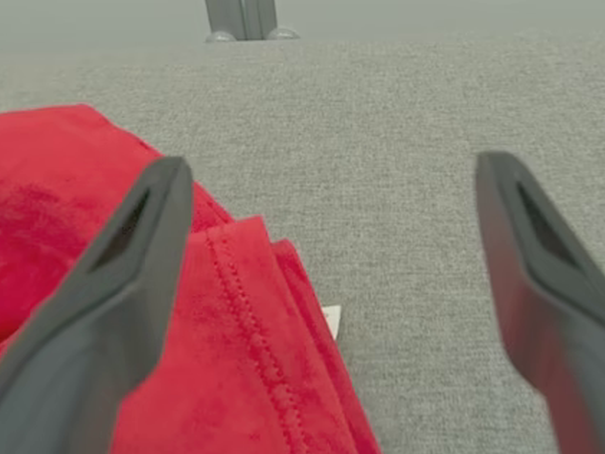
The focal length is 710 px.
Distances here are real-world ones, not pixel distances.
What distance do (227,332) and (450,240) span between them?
4.25 inches

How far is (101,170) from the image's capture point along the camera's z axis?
0.793 ft

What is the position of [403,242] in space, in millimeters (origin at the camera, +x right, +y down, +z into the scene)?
(39, 5, 279)

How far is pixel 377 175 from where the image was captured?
1.023 feet

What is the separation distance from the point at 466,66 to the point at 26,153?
0.815 ft

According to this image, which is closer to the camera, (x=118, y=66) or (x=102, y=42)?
(x=118, y=66)

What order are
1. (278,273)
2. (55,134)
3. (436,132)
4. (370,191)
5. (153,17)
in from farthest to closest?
(153,17) → (436,132) → (370,191) → (55,134) → (278,273)

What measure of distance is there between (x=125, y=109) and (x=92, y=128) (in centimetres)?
12.7

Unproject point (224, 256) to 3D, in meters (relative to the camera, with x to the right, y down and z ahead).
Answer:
(-0.023, 0.008, 0.215)

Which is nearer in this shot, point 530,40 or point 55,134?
point 55,134

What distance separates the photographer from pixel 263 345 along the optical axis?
0.666ft

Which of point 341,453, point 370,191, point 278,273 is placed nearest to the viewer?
point 341,453

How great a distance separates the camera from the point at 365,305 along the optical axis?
25.7 centimetres

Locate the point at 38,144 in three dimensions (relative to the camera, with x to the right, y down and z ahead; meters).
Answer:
(-0.092, -0.029, 0.244)

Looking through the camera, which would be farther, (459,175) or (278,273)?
(459,175)

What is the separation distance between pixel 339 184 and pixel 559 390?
0.760 ft

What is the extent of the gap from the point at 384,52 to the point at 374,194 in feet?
0.508

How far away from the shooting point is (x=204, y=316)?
20.9cm

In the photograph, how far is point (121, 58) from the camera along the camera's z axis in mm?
443

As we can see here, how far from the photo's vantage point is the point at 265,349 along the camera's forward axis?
0.203 m

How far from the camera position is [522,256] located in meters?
0.087

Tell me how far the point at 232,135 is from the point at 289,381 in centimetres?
17.2

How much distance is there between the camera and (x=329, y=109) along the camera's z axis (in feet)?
1.173
